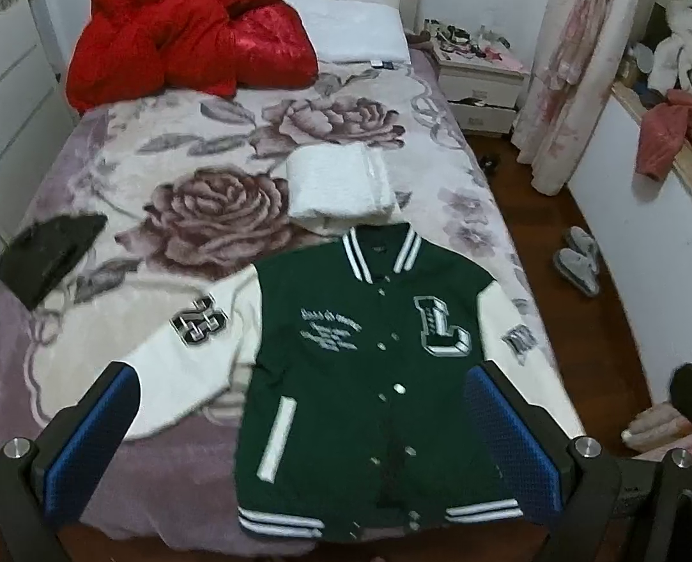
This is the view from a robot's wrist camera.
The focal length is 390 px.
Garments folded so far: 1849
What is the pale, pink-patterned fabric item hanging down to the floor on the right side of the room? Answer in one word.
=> Curtain
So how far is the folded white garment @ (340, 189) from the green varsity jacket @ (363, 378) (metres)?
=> 0.415
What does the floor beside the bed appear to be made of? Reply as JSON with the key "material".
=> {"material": "wood"}
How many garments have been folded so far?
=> So far, 1849 garments have been folded.
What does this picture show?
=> A bedroom seen from between two gripper jaws, with a varsity jacket spread out on a bed with a flower-patterned cover.
